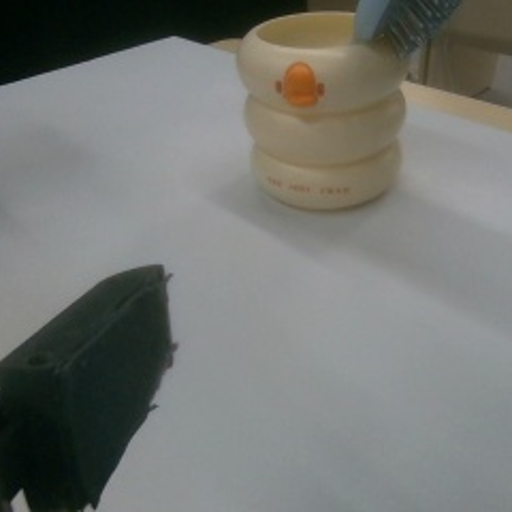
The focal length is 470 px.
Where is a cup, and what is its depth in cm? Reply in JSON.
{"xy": [327, 107], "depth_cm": 25.2}
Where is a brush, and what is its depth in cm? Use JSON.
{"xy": [406, 22], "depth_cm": 22.9}
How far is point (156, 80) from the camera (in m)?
0.49
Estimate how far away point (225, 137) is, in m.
0.39
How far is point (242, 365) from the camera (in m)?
0.21
